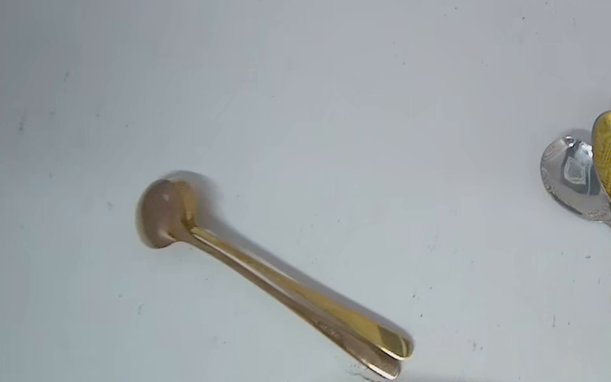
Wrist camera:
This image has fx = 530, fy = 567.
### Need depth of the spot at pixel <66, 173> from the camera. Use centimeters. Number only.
44

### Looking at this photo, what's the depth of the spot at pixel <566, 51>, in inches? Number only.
12

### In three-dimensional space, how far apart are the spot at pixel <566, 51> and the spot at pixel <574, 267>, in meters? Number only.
0.14

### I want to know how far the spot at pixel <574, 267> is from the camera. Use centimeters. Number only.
27

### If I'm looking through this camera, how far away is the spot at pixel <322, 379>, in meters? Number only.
0.31

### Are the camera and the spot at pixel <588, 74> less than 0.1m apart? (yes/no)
no

